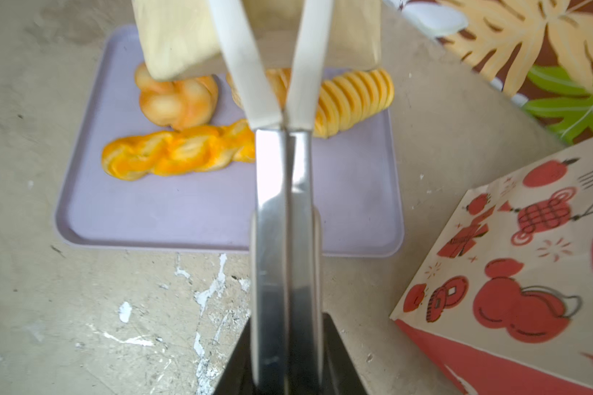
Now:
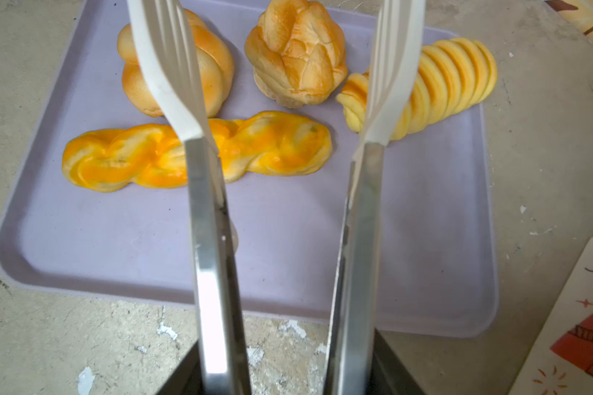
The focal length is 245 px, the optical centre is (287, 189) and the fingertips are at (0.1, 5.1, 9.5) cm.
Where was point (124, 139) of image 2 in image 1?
[146, 141]
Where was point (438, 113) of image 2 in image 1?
[357, 116]
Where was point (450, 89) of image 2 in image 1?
[363, 100]
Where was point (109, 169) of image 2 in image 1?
[137, 161]
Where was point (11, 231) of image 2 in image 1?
[63, 210]
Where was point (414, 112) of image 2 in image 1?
[340, 114]
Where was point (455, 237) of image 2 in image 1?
[376, 197]
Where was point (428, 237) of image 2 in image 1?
[358, 199]
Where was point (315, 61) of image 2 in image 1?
[273, 84]
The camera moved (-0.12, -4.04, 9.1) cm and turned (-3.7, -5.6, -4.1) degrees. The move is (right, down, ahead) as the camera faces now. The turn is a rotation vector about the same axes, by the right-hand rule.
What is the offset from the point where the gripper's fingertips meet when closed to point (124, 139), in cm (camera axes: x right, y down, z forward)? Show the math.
In image 1: (146, 141)
Lens distortion: small
With the camera's turn undone = (146, 141) rotated by (3.7, 5.6, 4.1) degrees = (178, 118)
Shift in x = 178 - 124 = 54 px
Pixels from centre = 178 - 287 = -109 px
Depth = (focal length * move right - pixels from centre * move ahead) / shift = (245 * (-0.12) - (-109) * 9.1) / 54 = (-29.4 - (-991.9)) / 54 = 962.5 / 54 = 17.8 cm
Right of the camera ~ -11.9 cm
Down from the camera ~ -3.4 cm
Offset = (right, down, depth) - fingertips = (-11.9, -3.4, 17.8) - (0.1, 5.1, 9.5) = (-12.0, -8.5, 8.3) cm
Would closing now pinch that exact spot? no
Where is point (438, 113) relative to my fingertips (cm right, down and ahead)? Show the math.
In image 1: (357, 116)
Lens distortion: small
With the camera's turn undone = (357, 116) rotated by (3.7, 5.6, 4.1) degrees = (392, 102)
Shift in x = 392 - 438 = -46 px
Pixels from centre = 392 - 287 = 105 px
Depth = (focal length * move right - pixels from centre * move ahead) / shift = (245 * (-0.12) - 105 * 9.1) / (-46) = (-29.4 - 955.5) / (-46) = -984.9 / (-46) = 21.4 cm
Right of the camera ~ 13.2 cm
Down from the camera ~ -6.2 cm
Offset = (right, down, depth) - fingertips = (13.2, -6.2, 21.4) - (0.1, 5.1, 9.5) = (13.1, -11.3, 11.9) cm
Would closing now pinch that exact spot? no
